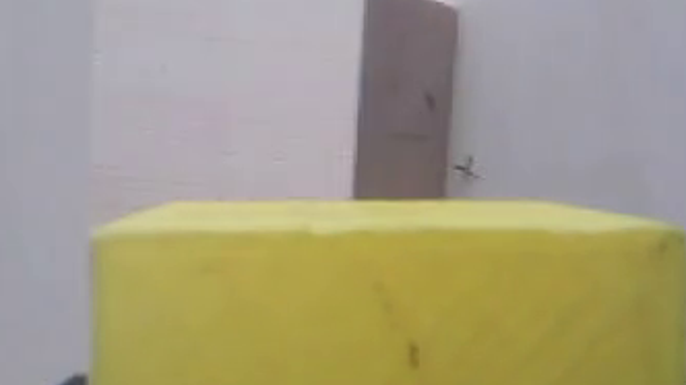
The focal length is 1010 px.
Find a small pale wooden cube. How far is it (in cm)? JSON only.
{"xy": [242, 83], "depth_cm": 26.3}
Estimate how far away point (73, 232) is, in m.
0.382
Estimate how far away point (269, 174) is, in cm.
26.1
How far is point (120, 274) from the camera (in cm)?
8.7
